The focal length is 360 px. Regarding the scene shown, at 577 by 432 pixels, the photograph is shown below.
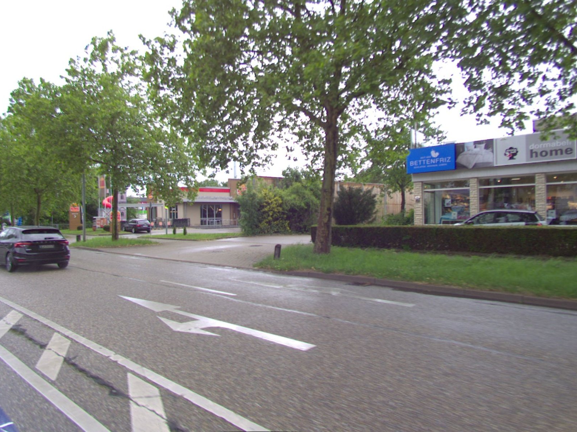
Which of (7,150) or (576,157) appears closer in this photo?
(576,157)

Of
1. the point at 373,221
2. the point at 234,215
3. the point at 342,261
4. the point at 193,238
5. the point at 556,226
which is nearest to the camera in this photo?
the point at 342,261

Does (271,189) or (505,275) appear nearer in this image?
(505,275)

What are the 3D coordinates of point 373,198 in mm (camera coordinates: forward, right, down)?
(18269, 4185, -864)

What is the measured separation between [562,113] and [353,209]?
8386 mm

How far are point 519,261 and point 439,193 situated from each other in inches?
623

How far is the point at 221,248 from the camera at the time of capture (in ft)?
61.8

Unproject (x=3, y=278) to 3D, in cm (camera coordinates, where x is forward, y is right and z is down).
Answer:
(949, -797, 170)

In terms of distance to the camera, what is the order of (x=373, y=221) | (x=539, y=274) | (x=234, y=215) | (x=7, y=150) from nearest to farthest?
(x=539, y=274) < (x=373, y=221) < (x=7, y=150) < (x=234, y=215)

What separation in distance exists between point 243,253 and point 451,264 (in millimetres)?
8953

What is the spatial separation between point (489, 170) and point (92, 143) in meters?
21.4

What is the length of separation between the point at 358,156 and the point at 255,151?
16.8 feet

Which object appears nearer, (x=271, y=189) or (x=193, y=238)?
(x=193, y=238)

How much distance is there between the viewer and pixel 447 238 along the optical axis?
545 inches

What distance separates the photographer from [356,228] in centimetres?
1604

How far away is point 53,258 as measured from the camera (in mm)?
10133

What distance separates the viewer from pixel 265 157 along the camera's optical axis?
56.6 ft

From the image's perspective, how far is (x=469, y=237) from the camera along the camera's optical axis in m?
13.3

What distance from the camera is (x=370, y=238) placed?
15754mm

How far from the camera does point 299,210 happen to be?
29.5 metres

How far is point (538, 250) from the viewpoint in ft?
40.6

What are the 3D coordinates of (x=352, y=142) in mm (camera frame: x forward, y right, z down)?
(15512, 2686, -3025)

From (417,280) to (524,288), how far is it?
202cm
